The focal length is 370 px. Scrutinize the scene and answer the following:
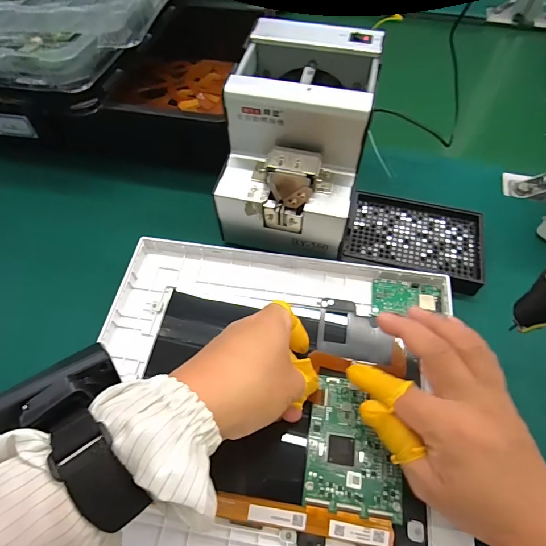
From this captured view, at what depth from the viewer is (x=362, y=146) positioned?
320mm

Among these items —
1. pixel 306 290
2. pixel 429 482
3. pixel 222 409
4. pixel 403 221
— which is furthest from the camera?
pixel 403 221

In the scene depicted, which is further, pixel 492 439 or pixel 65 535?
pixel 492 439

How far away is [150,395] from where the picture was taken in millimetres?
186

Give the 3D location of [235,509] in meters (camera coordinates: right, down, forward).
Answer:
(-0.026, 0.166, 0.261)

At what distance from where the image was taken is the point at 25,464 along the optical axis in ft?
0.54

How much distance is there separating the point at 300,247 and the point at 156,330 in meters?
0.16

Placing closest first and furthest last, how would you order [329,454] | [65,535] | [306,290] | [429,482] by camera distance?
[65,535]
[429,482]
[329,454]
[306,290]

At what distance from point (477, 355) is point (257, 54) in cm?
32.7

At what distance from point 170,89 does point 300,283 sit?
0.38 metres

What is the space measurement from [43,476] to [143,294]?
21.0 centimetres

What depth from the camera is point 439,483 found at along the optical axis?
22.6 centimetres

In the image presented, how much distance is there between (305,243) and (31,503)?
0.28m

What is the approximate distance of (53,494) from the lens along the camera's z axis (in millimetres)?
156

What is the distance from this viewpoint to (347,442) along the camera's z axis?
281 mm

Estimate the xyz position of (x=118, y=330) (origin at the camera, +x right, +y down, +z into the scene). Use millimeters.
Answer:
(-142, 53, 340)

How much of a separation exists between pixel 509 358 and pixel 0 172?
2.351ft

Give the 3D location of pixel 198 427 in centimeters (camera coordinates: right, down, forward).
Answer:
(-3.7, 7.5, 18.1)

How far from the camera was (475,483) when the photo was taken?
0.21 metres

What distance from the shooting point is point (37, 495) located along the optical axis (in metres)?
0.15

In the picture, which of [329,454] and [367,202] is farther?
[367,202]

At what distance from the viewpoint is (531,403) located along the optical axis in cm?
34.6

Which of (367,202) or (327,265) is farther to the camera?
(367,202)
